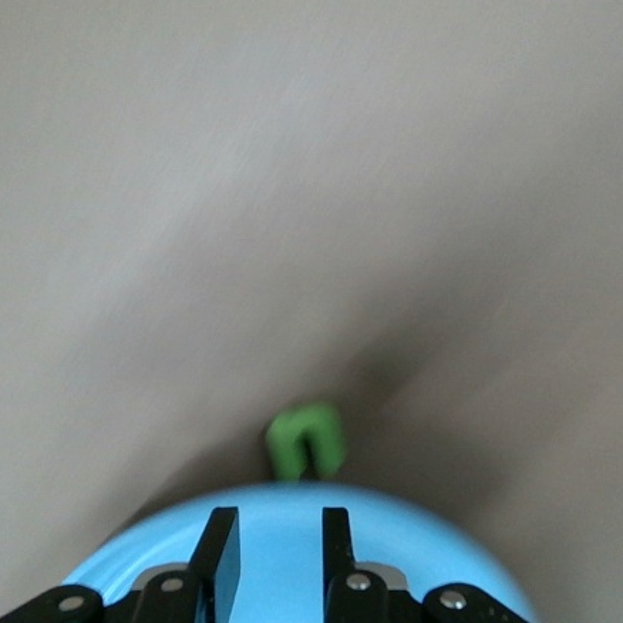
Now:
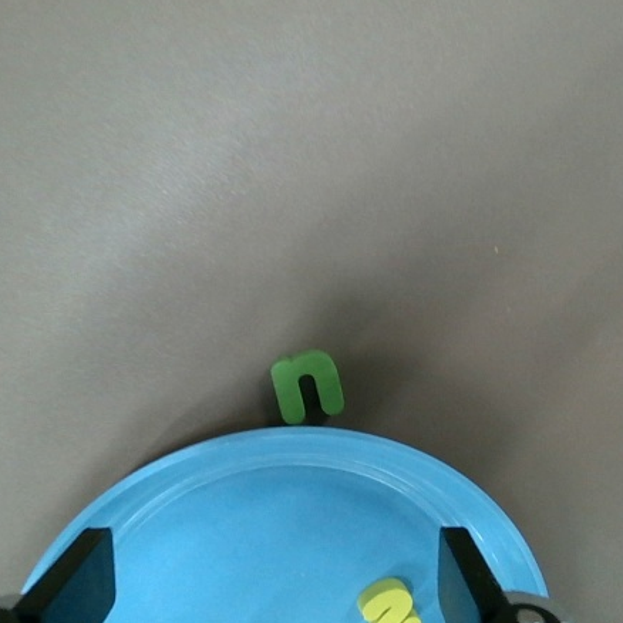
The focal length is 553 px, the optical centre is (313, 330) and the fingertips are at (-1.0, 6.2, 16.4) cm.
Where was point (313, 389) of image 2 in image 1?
[313, 444]
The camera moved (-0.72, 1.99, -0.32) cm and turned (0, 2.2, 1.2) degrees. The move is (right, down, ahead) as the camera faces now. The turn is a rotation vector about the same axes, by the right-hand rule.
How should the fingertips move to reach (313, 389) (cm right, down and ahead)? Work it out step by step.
Match in image 1: (313, 444)
Lens distortion: small
Without the rotation = (313, 444) rotated by (0, -2.2, -1.2) degrees = (294, 444)
Parallax in y = 444 - 389 = 55 px
Pixels from centre = 444 - 330 = 114 px
Depth = (focal length * move down - pixels from centre * move ahead) / parallax = (553 * 1.99 - 114 * (-0.32)) / 55 = (1100.47 - (-36.48)) / 55 = 1136.95 / 55 = 20.7 cm
Right of the camera = (x - centre x) * depth / focal length = (313 - 313) * 20.7 / 553 = 0.0 cm
Down from the camera = (y - centre y) * depth / focal length = (389 - 330) * 20.7 / 553 = 2.2 cm
From the fingertips = (right, down, depth) - fingertips = (0.0, 2.2, 20.7) - (-1.0, 6.2, 16.4) = (1.0, -4.0, 4.3) cm
Is that point where the fingertips would close? no
